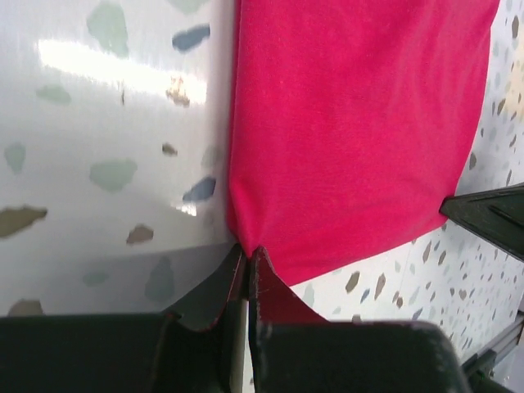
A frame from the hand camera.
The cloth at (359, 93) is at a depth of 0.165 meters.
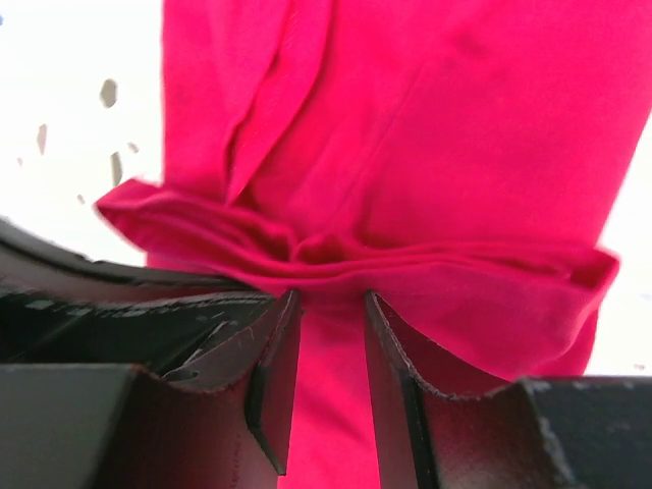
The cloth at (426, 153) is at a depth of 0.143 meters.
